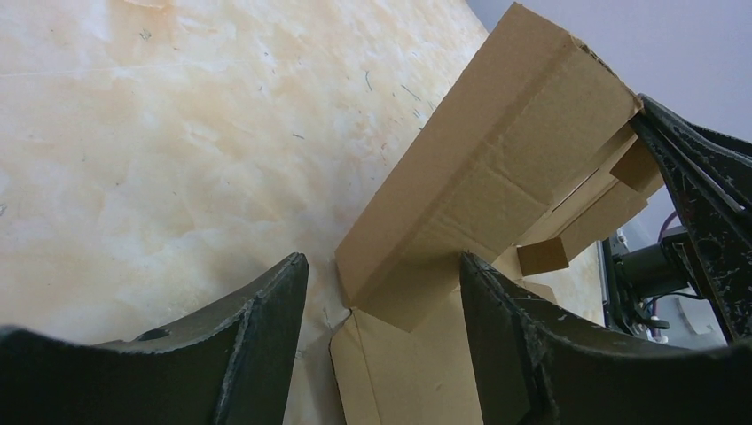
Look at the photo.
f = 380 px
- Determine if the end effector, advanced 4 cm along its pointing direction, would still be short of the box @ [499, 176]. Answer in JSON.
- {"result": false}
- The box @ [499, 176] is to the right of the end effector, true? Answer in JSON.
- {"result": true}
